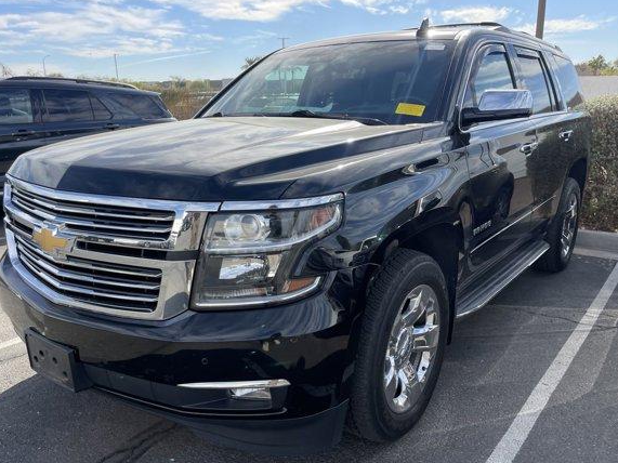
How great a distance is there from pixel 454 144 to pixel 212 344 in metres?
1.72

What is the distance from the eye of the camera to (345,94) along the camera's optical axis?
11.2ft

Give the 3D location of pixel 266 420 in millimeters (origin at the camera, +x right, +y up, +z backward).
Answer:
(-156, -697, -2083)

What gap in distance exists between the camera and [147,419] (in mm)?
2919

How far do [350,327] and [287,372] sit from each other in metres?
0.30

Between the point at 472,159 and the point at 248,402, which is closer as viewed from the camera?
the point at 248,402

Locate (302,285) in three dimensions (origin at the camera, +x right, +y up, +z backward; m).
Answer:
(-0.02, -0.19, -2.04)

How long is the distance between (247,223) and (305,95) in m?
1.78

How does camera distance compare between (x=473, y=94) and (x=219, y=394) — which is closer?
(x=219, y=394)

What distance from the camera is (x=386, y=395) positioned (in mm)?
2516

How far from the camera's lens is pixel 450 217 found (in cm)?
285

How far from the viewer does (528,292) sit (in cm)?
484

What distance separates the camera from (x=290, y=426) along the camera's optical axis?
6.87 feet

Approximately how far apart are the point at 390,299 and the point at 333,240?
0.42 meters

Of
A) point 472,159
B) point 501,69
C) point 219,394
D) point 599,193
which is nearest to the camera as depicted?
point 219,394

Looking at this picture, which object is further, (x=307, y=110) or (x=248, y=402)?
(x=307, y=110)

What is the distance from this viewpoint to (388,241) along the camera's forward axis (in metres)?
2.34

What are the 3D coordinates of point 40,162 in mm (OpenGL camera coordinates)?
(-1199, 307, -2529)

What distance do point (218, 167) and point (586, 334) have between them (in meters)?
3.10

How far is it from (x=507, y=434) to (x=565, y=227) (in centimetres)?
301

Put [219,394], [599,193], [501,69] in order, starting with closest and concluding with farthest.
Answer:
[219,394] < [501,69] < [599,193]

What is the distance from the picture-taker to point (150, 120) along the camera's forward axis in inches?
351

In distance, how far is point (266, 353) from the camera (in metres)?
1.97
